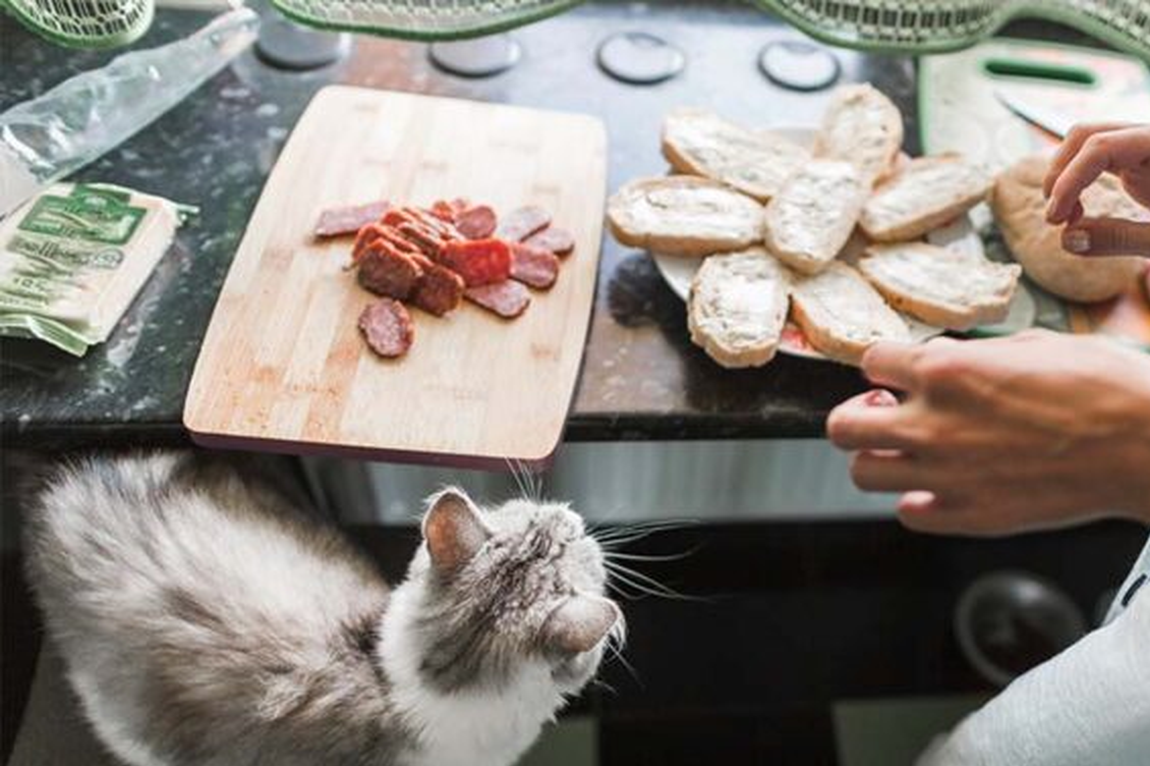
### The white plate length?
Around 23.6 cm.

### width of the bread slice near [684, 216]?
Around 4.9 cm.

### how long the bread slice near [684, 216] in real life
Around 9.8 cm.

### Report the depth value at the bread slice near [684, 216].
Around 90.4 cm.

